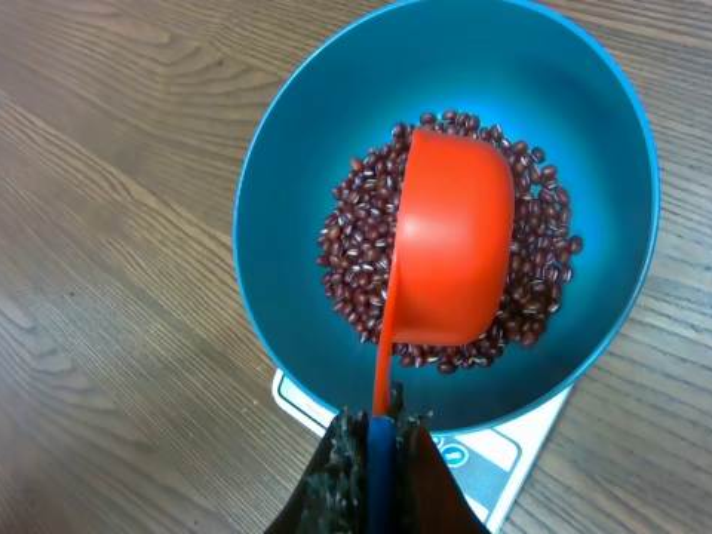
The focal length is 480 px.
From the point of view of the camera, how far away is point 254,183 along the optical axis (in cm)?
22.3

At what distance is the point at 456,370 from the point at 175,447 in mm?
238

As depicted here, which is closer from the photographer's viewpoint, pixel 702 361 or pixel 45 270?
pixel 702 361

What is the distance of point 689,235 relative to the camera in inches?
8.64

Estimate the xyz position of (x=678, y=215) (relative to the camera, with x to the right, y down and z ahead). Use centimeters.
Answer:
(15.8, -2.5, 22.2)

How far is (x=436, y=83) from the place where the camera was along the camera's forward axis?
0.747ft

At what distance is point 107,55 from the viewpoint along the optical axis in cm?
44.9

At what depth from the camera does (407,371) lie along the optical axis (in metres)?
0.222

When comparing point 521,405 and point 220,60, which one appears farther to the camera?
point 220,60

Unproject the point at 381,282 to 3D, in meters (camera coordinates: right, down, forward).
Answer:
(0.013, 0.007, 0.230)

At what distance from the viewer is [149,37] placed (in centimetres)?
42.5

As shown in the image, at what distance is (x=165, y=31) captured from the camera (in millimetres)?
416

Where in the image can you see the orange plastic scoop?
(450,244)

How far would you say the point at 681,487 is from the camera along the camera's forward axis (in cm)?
21.0

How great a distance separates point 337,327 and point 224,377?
144 mm

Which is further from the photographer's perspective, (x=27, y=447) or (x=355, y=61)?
(x=27, y=447)

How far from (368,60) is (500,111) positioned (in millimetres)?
66

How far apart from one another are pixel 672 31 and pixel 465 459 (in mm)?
243
